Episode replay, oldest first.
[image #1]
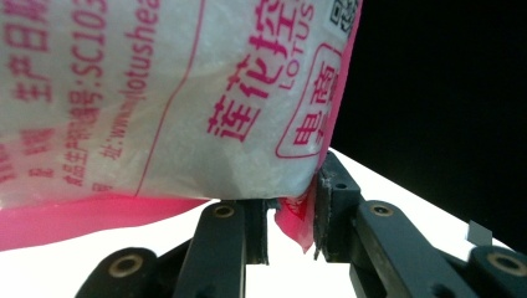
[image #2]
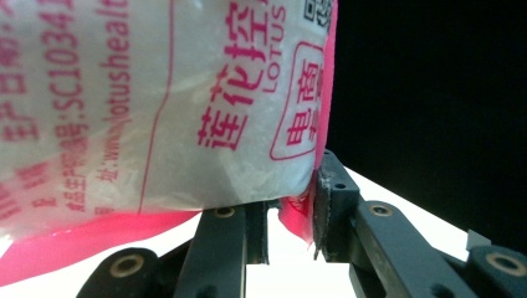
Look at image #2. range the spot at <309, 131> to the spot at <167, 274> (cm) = 5.0
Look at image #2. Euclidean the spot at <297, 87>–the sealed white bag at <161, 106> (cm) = 3.1
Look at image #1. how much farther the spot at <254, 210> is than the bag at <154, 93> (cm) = 2.3
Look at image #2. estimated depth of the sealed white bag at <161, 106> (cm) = 5.8
